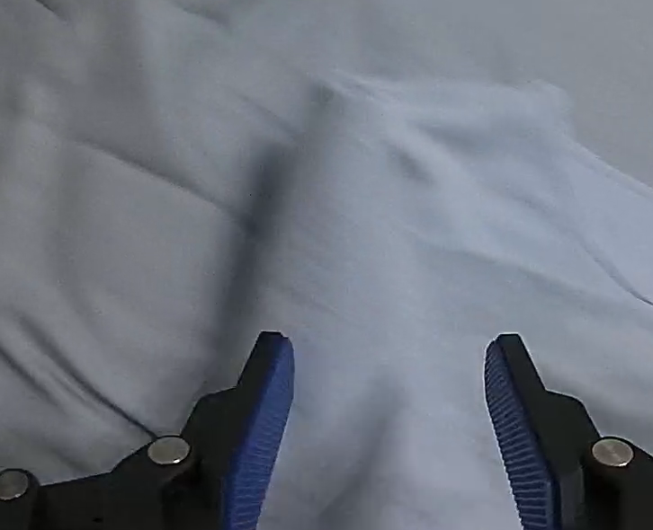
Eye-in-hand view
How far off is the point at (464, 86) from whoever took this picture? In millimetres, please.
246 mm

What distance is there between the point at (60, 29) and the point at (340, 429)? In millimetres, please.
185 mm

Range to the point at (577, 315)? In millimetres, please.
216 mm

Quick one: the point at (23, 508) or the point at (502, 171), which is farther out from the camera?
the point at (502, 171)

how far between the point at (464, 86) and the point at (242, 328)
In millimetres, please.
154 mm

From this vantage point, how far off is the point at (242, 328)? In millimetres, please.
178 mm

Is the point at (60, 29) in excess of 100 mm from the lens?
yes

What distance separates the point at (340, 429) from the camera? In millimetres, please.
177 mm

